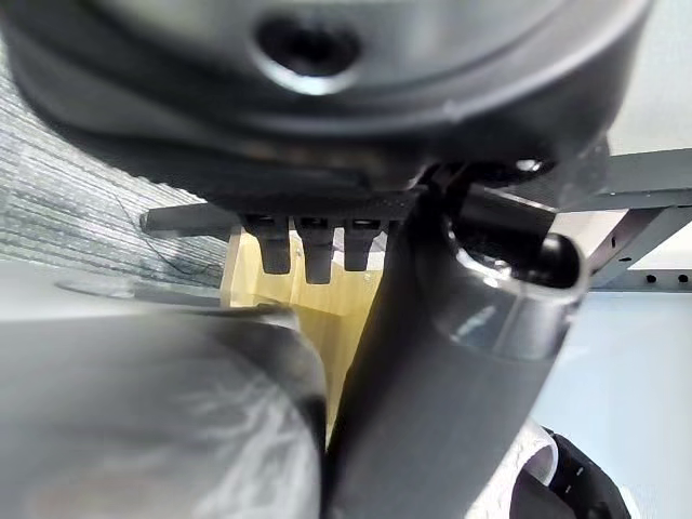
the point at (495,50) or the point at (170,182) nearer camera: the point at (495,50)
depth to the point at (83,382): 6.5 cm
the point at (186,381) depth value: 7.4 cm
